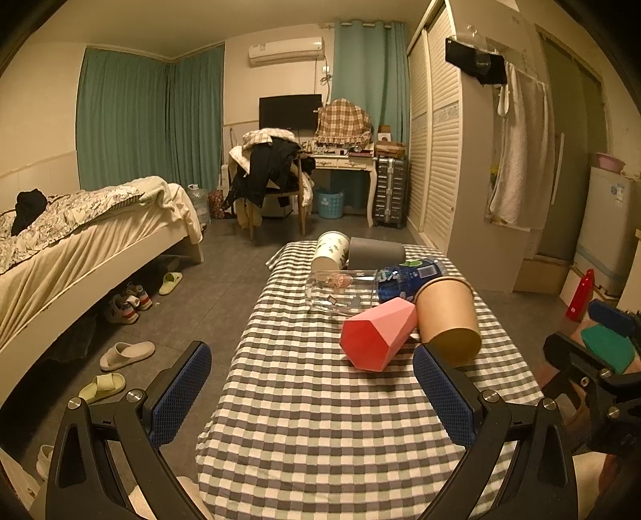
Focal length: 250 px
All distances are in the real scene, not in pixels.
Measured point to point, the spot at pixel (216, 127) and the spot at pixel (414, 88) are 2.5 meters apart.
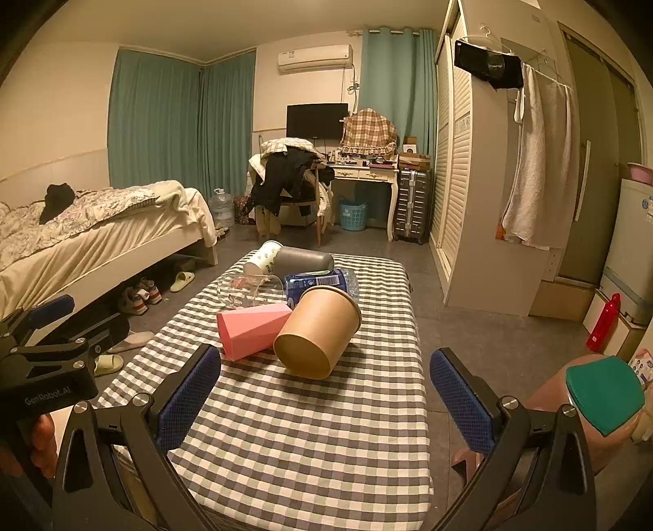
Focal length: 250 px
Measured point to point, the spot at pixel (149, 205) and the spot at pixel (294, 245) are 1.3 meters apart.
